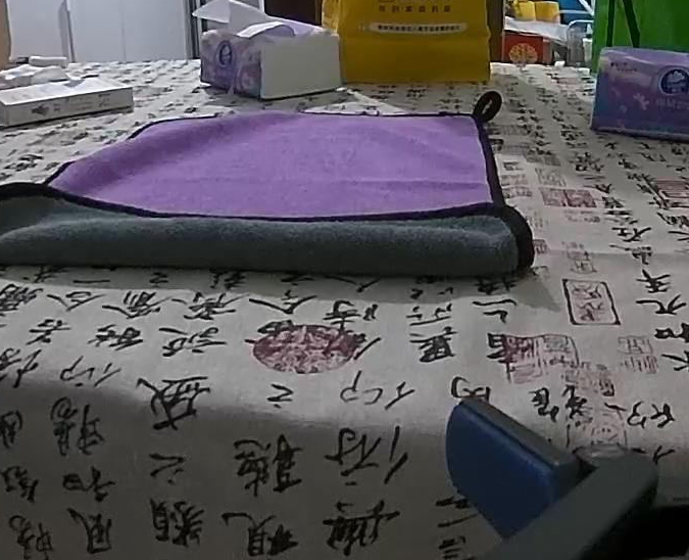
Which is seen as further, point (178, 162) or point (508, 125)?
point (508, 125)

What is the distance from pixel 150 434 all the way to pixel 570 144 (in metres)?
0.435

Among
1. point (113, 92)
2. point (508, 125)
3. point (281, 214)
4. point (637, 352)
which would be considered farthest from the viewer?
point (113, 92)

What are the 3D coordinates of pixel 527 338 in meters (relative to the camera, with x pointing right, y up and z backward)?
(0.075, -0.024, -0.304)

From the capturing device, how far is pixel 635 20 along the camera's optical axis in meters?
0.725

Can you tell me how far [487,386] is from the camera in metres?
0.273

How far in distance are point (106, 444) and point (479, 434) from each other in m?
0.179

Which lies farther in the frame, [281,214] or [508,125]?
[508,125]

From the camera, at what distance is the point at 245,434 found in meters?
0.258

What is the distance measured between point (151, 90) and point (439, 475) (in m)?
0.669

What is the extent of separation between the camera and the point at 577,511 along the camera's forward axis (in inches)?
3.15

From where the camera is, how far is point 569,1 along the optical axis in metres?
2.606

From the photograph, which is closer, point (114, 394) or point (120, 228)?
point (114, 394)

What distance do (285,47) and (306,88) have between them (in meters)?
0.050

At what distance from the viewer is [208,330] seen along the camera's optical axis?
1.012 feet

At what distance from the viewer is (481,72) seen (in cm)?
82.0

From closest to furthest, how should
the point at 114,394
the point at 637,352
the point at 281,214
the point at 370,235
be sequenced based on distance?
the point at 114,394
the point at 637,352
the point at 370,235
the point at 281,214

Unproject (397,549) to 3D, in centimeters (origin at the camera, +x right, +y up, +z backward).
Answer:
(2.1, -9.4, -25.6)

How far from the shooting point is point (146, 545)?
0.279 m

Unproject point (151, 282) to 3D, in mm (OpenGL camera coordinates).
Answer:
(-91, -2, -353)

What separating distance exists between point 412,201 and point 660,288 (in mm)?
158

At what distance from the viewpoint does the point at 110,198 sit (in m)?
0.451

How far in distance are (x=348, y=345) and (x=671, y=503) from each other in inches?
8.67
